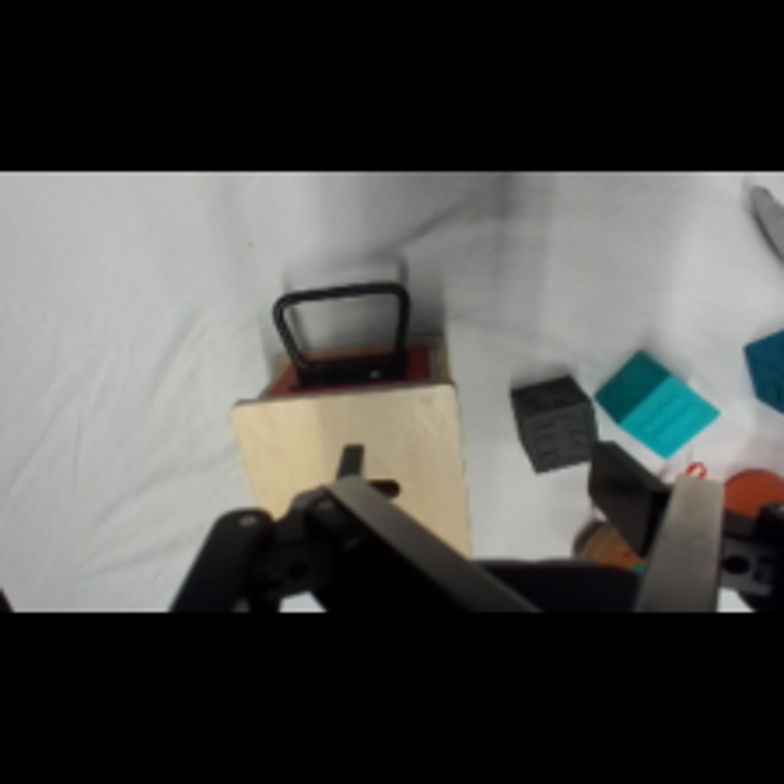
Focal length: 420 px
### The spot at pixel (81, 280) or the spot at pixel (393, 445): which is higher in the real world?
The spot at pixel (393, 445)

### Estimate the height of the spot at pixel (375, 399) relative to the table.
4.4 inches

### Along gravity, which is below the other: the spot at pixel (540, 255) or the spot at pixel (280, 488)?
The spot at pixel (540, 255)

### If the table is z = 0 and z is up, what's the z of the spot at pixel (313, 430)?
4.3 inches

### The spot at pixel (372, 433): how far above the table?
4.4 inches

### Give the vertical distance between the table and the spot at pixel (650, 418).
2.0 inches

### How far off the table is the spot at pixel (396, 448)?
4.4 inches

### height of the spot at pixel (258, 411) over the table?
4.3 inches

